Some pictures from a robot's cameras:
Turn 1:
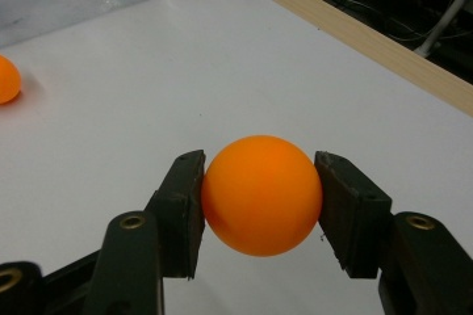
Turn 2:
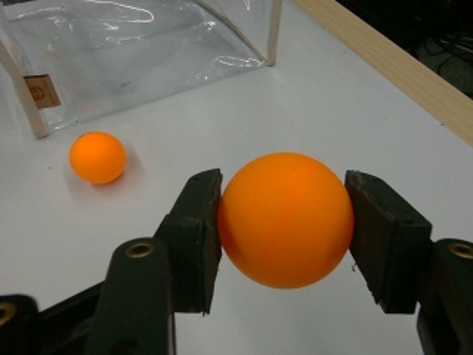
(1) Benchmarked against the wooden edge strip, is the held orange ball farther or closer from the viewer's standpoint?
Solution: Closer.
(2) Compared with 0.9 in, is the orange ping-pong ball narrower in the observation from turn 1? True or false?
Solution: False.
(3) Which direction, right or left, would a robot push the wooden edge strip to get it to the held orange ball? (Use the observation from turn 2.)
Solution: Left.
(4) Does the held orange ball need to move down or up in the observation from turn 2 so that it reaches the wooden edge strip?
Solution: Up.
